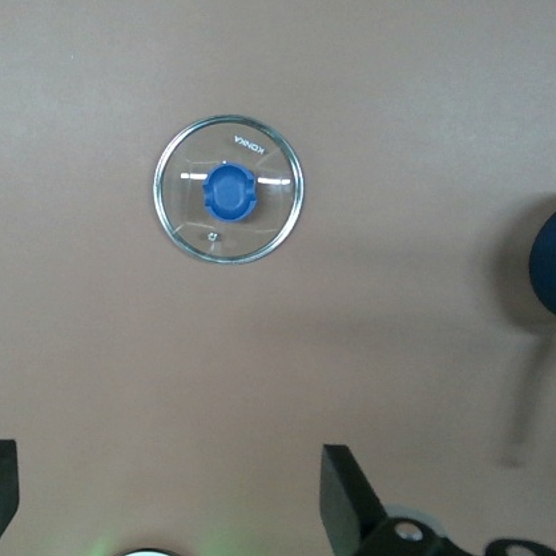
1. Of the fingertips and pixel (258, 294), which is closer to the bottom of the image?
The fingertips are nearer the bottom of the image than pixel (258, 294).
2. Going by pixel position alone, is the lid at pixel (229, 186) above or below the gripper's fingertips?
In the photo, the lid at pixel (229, 186) is above the gripper's fingertips.
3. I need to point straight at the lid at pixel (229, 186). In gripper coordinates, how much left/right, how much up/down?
You'd move 3.8 cm right and 12.7 cm up.
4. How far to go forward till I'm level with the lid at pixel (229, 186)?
The lid at pixel (229, 186) is 39.6 cm ahead.
